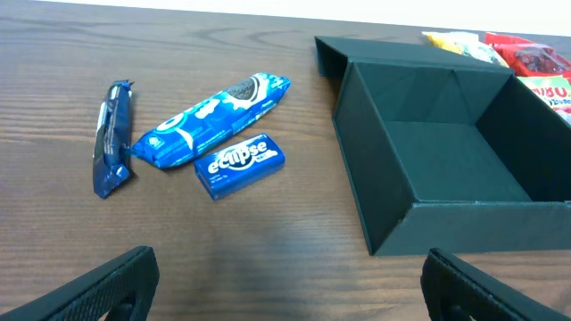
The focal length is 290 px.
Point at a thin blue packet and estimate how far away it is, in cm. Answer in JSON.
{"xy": [217, 119], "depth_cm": 28.3}
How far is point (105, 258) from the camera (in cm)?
21.5
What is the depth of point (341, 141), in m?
0.330
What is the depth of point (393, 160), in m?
0.214
